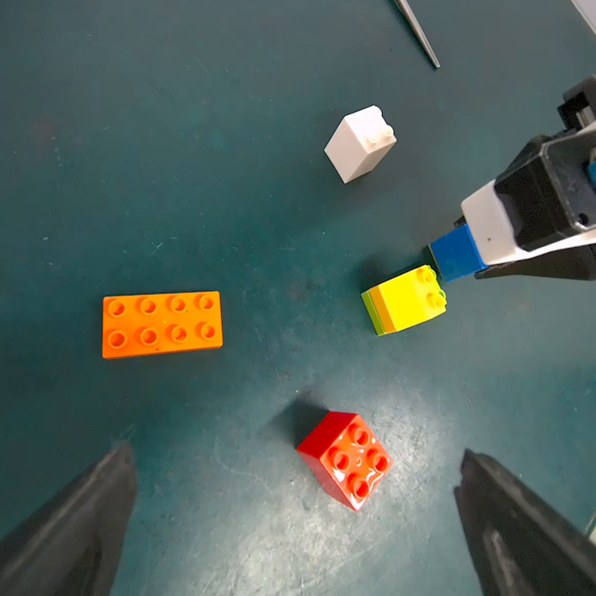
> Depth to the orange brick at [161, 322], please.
About 0.195 meters from the camera.
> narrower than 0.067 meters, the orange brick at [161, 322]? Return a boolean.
true
